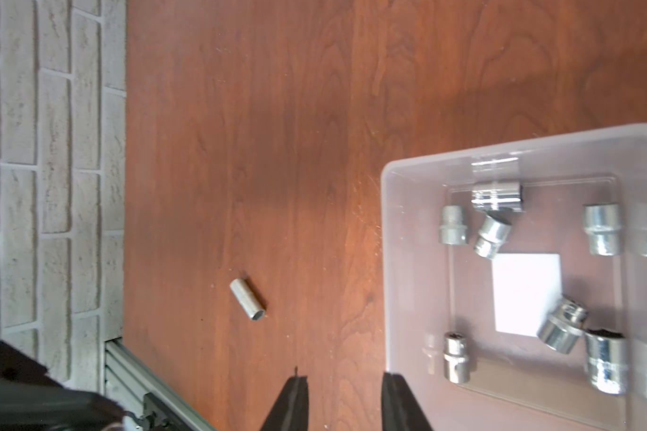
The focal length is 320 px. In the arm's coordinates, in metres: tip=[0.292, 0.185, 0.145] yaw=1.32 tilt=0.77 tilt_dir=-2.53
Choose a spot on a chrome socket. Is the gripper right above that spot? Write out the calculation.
Chrome socket: pixel (454, 341)
Where the gripper would land: (475, 301)
Gap right in the image ≈ -0.009 m
Gap up in the image ≈ -0.022 m
Image right, in the arm's axes = (cos(yaw), sin(yaw)) = (cos(1.32), sin(1.32)) = (0.248, 0.969)
Image up, in the arm's axes = (-sin(yaw), cos(yaw)) = (-0.969, 0.248)
Move = gap right × image right + gap up × image up = -0.009 × (0.248, 0.969) + (-0.022) × (-0.969, 0.248) = (0.019, -0.014) m
New position = tip + move = (0.292, 0.185) + (0.019, -0.014) = (0.311, 0.171) m
Distance to move = √(0.019² + (-0.014)²) = 0.024 m
Lined up (within 0.02 m)? 0.024 ≥ 0.02, so no
